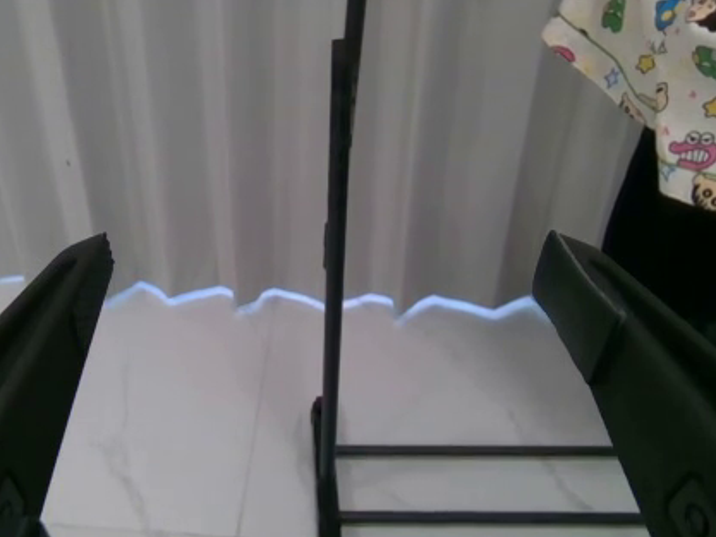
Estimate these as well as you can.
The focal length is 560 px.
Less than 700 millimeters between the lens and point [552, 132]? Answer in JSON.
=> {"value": false}
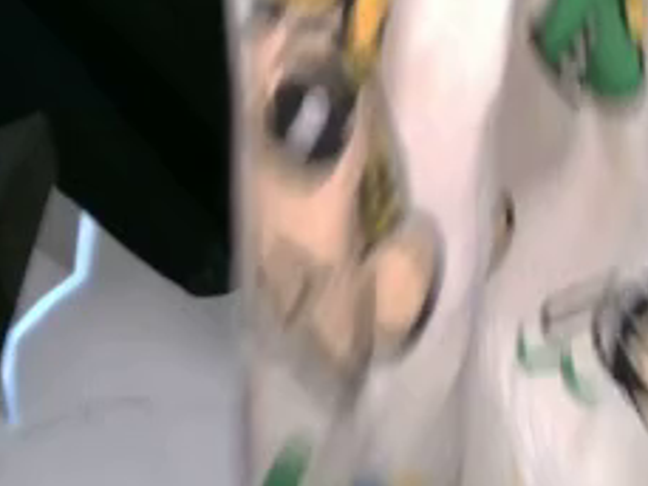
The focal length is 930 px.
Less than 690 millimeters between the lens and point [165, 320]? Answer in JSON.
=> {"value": false}
